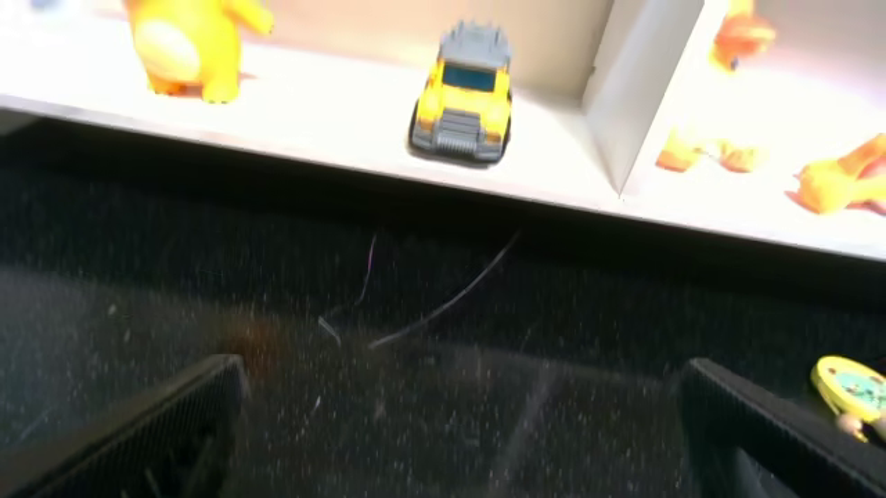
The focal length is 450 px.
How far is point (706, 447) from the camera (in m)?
0.09
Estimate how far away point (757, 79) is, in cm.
36.3
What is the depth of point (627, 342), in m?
0.32
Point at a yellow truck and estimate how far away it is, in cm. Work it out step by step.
Position in the image: (460, 126)
Edges: (427, 83), (509, 97)
Size in the image = √((509 - 427)² + (97 - 83)²) = 83 px
Real size ≈ 5.0 cm
Distance = focal length × real size / size in the image = 450 × 5.0 / 83 = 27.1 cm
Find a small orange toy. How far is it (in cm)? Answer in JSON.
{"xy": [745, 35], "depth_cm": 29.9}
